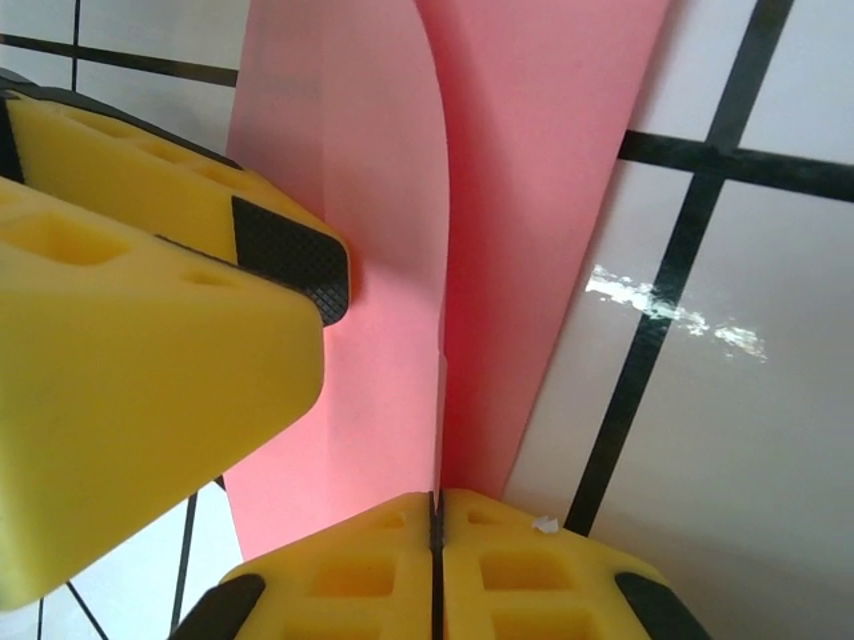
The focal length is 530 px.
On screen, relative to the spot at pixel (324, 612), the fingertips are higher.
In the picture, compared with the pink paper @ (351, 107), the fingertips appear lower.
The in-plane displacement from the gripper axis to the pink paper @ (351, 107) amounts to 0.7 in left and 2.6 in up.
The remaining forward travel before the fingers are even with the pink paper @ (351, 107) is 1.6 in.
